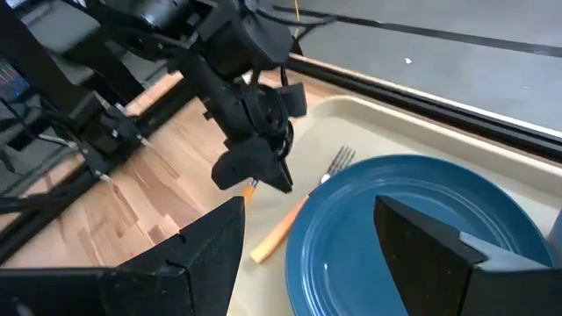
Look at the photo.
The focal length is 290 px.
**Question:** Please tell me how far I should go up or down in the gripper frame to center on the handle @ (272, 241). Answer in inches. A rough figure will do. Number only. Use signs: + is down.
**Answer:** +7

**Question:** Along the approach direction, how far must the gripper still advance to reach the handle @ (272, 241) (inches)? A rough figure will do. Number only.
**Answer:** 8

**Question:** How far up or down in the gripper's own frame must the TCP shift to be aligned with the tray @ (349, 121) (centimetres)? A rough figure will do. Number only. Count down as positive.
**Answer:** +5

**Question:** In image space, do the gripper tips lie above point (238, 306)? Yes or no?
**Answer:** Yes

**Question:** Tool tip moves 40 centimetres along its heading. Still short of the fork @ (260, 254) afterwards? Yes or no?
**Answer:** No

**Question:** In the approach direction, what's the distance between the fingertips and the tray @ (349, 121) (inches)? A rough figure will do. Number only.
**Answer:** 14

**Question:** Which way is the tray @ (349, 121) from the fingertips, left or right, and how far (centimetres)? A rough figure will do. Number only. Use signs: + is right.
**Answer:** +9

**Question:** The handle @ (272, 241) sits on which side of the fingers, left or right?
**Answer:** left

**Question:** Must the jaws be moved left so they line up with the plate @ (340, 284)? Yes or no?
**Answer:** No

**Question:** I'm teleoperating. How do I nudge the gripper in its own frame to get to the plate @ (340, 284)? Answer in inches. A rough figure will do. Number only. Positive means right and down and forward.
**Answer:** [+2, +7, +6]

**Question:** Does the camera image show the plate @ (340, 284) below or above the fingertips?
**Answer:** Below

